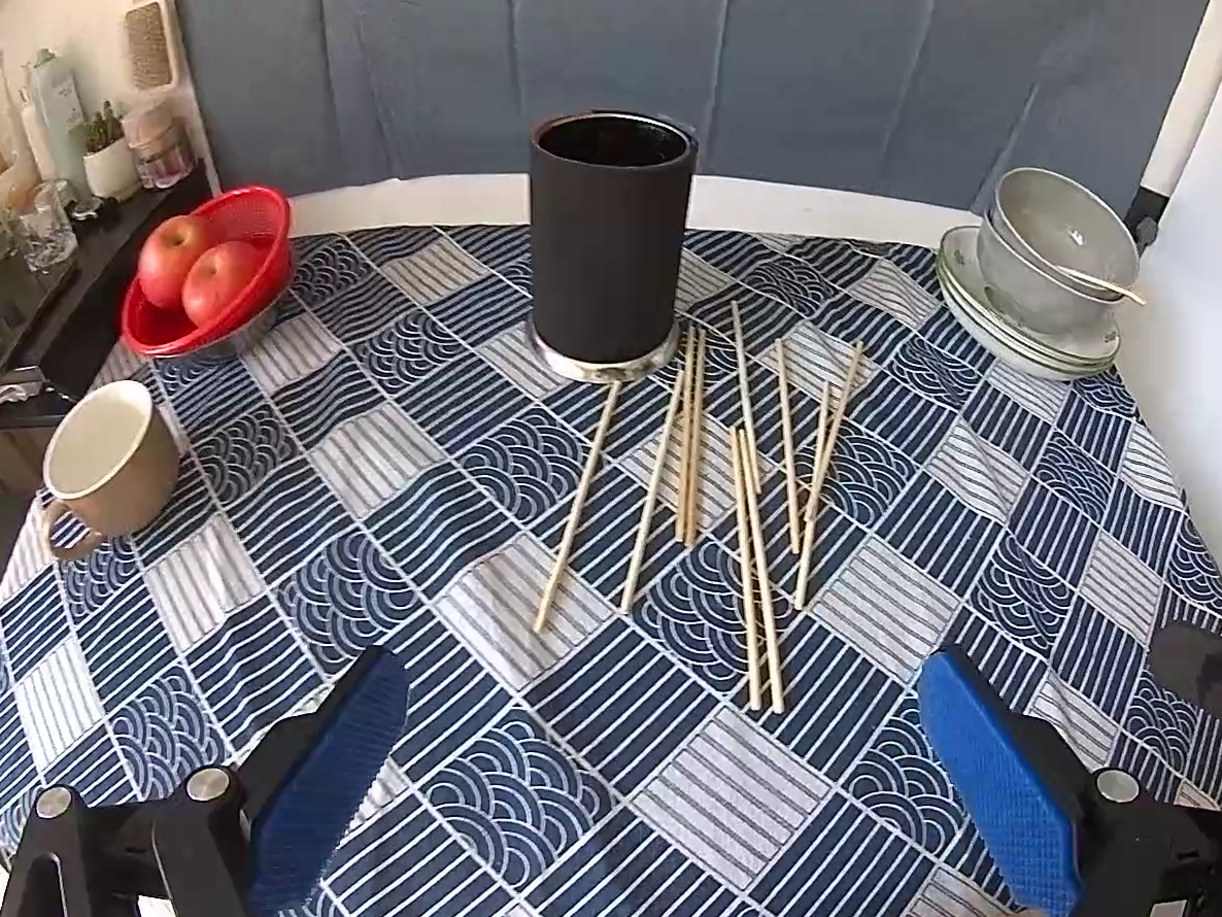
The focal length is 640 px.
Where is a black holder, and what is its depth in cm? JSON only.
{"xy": [611, 246], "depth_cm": 37.2}
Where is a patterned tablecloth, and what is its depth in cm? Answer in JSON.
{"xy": [477, 792], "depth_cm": 27.6}
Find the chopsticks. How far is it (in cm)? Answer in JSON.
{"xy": [746, 541], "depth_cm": 37.6}
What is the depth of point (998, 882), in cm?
25.6
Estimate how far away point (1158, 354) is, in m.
0.679
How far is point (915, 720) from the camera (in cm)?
31.6
